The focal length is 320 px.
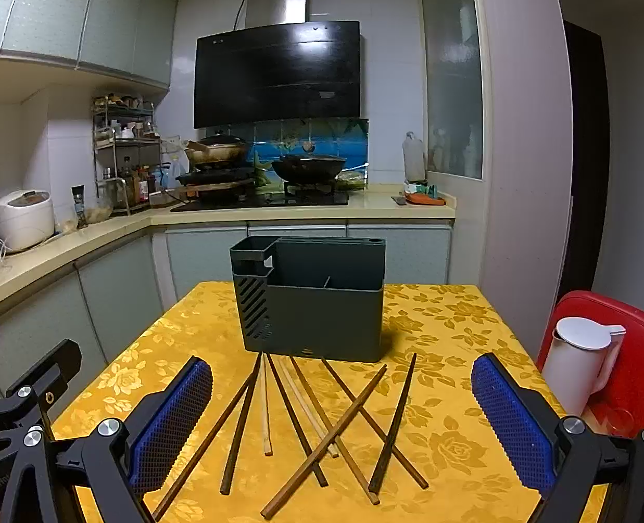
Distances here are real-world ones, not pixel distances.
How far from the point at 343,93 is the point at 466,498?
1.536 meters

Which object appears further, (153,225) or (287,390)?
(153,225)

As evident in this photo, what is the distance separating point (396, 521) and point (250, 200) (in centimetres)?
128.9

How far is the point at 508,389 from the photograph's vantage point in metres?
0.079

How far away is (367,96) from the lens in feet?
4.845

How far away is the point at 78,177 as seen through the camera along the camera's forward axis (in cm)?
110.8

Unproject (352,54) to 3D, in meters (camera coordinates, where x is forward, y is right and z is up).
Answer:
(1.298, 0.128, 0.989)

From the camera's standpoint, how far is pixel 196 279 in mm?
1239

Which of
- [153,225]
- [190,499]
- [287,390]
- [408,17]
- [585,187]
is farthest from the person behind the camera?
[585,187]

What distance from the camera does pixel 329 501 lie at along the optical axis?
228mm

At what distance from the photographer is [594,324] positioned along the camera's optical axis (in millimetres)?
484

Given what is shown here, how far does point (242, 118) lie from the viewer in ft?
4.709

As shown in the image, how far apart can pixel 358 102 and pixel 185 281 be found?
1.115 meters

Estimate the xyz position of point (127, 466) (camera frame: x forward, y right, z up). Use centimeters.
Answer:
(5.7, -5.0, -5.0)

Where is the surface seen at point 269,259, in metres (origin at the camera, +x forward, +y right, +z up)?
(0.446, -0.073, 0.002)

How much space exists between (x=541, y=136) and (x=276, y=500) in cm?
101.4

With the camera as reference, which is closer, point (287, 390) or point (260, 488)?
point (260, 488)

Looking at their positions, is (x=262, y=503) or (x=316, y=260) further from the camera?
(x=316, y=260)

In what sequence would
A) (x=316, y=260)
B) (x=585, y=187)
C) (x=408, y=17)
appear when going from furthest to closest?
(x=585, y=187) > (x=408, y=17) > (x=316, y=260)

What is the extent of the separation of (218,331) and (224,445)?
26.1 centimetres

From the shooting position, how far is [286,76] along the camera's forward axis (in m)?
1.354

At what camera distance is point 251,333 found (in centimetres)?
46.7

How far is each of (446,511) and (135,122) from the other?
1.869m
